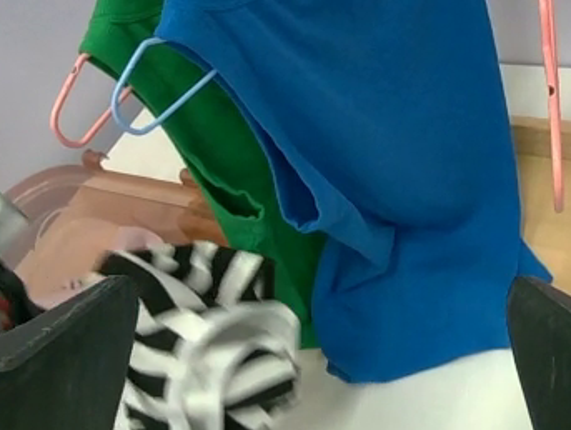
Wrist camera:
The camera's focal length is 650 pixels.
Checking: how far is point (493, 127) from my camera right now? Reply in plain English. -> Somewhere near 24.0 inches.
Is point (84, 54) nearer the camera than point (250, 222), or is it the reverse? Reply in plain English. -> Point (84, 54) is in front.
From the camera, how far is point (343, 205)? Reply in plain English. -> 20.5 inches or so.
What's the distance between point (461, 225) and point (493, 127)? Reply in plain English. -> Estimated: 4.3 inches.
